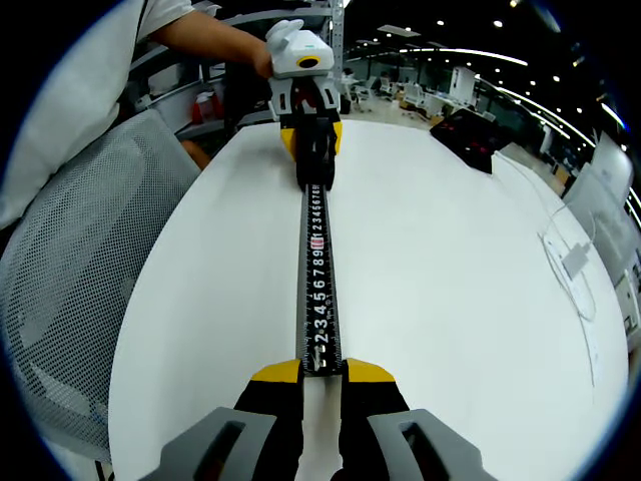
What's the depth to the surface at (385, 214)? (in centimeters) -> about 23.0 centimeters
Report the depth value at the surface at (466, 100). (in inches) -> about 120.0 inches
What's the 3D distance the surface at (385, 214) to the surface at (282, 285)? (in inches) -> about 5.4 inches
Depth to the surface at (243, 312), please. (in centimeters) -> about 15.2 centimeters
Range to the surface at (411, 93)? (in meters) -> about 3.113 meters
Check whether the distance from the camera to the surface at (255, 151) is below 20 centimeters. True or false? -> false
